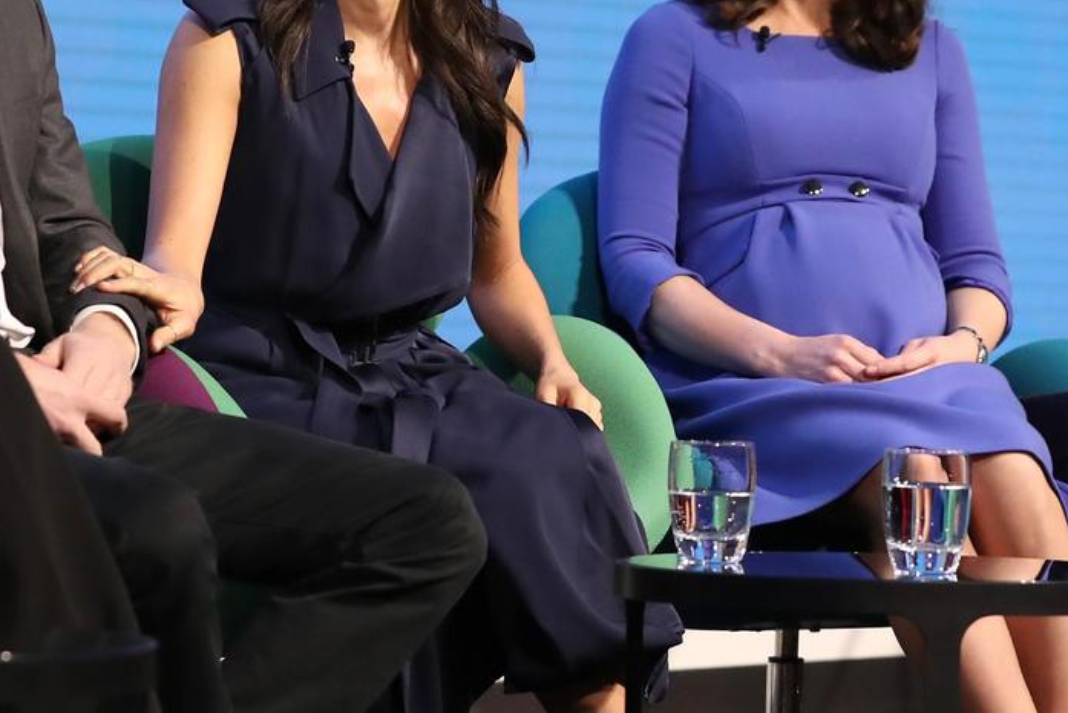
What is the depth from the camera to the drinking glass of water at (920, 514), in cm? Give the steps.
Opposite edges: (926, 448), (926, 581)
Physical size across the line of sight ≈ 14.1 cm
Size in pixels = 581 - 448 = 133 px
Focal length ≈ 4810 px
Distance from the camera = focal length · physical size / size in pixels = 4810 · 14.1 / 133 = 509.9 cm
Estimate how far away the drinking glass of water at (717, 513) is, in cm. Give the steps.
Opposite edges: (712, 440), (712, 571)
Physical size across the line of sight ≈ 14.1 cm
Size in pixels = 571 - 440 = 131 px
Distance from the camera = focal length · physical size / size in pixels = 4810 · 14.1 / 131 = 517.7 cm
